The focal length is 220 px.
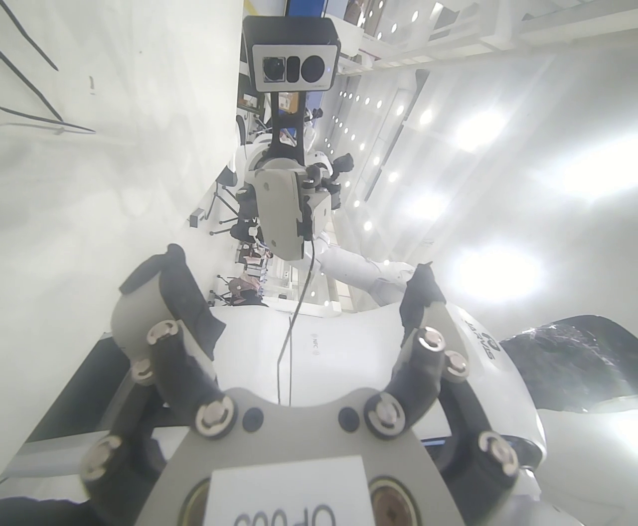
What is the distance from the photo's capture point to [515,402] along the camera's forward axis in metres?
0.33

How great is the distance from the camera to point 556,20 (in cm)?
324.9

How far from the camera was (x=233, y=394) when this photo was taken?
0.207 ft

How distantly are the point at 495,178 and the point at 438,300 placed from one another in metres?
5.12

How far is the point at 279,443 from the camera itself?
0.05 metres

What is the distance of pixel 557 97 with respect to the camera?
329.1 centimetres

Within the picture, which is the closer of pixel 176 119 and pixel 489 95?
pixel 176 119

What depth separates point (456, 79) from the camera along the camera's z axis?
4534mm

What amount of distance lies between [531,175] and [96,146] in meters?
5.08

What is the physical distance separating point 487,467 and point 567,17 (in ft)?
19.50

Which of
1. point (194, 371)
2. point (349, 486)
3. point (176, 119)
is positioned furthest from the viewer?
point (176, 119)

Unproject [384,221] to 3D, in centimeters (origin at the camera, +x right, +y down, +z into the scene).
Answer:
(199.7, -101.4, 569.7)

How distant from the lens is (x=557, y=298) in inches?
124.71

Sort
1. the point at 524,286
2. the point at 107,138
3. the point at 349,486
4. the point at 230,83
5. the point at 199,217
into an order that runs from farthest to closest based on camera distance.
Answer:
the point at 524,286 > the point at 199,217 > the point at 230,83 > the point at 107,138 > the point at 349,486

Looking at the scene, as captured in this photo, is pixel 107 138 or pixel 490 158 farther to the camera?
pixel 490 158

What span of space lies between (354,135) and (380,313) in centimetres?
687.9

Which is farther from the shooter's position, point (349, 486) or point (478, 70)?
point (478, 70)

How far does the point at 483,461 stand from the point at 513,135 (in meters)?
5.40

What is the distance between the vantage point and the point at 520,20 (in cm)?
359.9

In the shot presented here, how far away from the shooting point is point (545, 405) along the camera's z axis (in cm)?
43.4

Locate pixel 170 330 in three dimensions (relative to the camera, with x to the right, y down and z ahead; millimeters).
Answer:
(-48, 25, 78)

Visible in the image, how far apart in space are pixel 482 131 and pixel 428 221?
5.861 ft

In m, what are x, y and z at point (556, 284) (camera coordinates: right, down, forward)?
(3.572, 0.333, 3.177)
